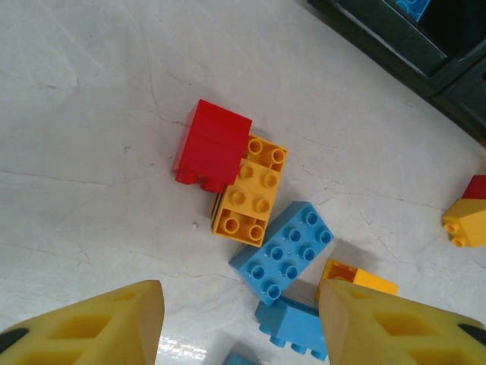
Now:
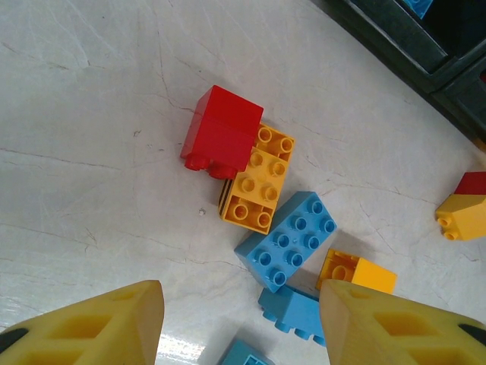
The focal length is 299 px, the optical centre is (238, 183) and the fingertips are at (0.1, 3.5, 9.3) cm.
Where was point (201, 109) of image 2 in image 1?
[189, 123]
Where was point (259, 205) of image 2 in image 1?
[251, 218]
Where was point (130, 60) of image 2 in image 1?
[119, 77]
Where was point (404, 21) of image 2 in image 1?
[398, 24]
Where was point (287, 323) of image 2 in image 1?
[282, 338]
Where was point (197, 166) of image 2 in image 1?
[185, 180]
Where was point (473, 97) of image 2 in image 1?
[476, 99]
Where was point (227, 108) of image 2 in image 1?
[214, 122]
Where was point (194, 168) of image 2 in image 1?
[184, 182]
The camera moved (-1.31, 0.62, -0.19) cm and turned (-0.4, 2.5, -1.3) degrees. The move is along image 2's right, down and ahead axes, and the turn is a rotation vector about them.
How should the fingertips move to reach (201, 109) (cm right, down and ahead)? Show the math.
In image 1: (189, 123)
Lens distortion: small
Corrected for the turn = (189, 123) rotated by (0.4, -2.5, 1.3) degrees = (177, 119)
Parallax in x = 177 − 201 = -24 px
Pixels from centre = 177 − 238 = -61 px
Depth = (focal length × move right − pixels from centre × move ahead) ÷ parallax = (299 × (-1.31) − (-61) × (-0.19)) ÷ (-24) = (-391.69 − 11.59) ÷ (-24) = -403.28 ÷ (-24) = 16.8 cm
Right of the camera = (x − centre x) × depth ÷ focal length = (201 − 238) × 16.8 ÷ 299 = -2.1 cm
Down from the camera = (y − centre y) × depth ÷ focal length = (109 − 183) × 16.8 ÷ 299 = -4.2 cm
From the fingertips = (right, down, depth) − fingertips = (-2.1, -4.2, 16.8) − (0.1, 3.5, 9.3) = (-2.2, -7.7, 7.5) cm
Would the fingertips close on that exact spot? no
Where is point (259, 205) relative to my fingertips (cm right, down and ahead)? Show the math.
In image 1: (251, 218)
Lens distortion: small
Corrected for the turn = (251, 218) rotated by (0.4, -2.5, 1.3) degrees = (237, 216)
Parallax in x = 237 − 259 = -22 px
Pixels from centre = 237 − 238 = -1 px
Depth = (focal length × move right − pixels from centre × move ahead) ÷ parallax = (299 × (-1.31) − (-1) × (-0.19)) ÷ (-22) = (-391.69 − 0.19) ÷ (-22) = -391.88 ÷ (-22) = 17.8 cm
Right of the camera = (x − centre x) × depth ÷ focal length = (259 − 238) × 17.8 ÷ 299 = 1.3 cm
Down from the camera = (y − centre y) × depth ÷ focal length = (205 − 183) × 17.8 ÷ 299 = 1.3 cm
From the fingertips = (right, down, depth) − fingertips = (1.3, 1.3, 17.8) − (0.1, 3.5, 9.3) = (1.2, -2.2, 8.5) cm
Would the fingertips close on that exact spot? no
